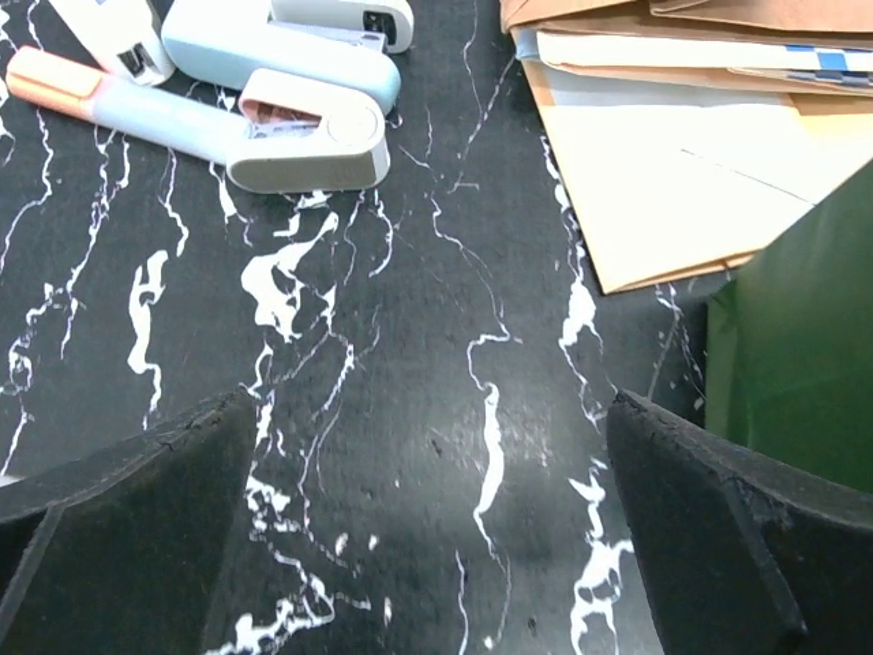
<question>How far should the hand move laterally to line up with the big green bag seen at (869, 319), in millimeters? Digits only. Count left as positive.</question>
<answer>-100</answer>
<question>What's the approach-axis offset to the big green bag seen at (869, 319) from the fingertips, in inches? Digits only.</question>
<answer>0.2</answer>
